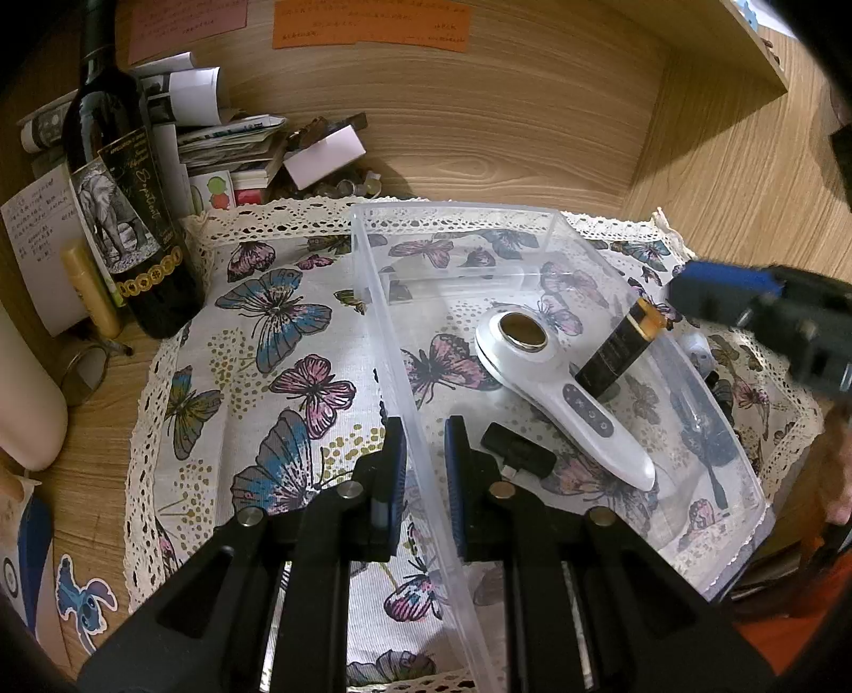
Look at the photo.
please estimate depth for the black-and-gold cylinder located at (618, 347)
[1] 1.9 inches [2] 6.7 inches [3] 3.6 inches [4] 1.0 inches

[2] 6.7 inches

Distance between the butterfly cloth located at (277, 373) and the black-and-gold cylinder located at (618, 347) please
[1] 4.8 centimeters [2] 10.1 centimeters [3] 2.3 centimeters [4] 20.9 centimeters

[4] 20.9 centimeters

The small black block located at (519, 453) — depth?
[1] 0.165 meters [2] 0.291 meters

[1] 0.165 meters

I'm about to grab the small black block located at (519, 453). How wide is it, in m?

0.018 meters

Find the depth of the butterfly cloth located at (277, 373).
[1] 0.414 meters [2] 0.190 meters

[2] 0.190 meters

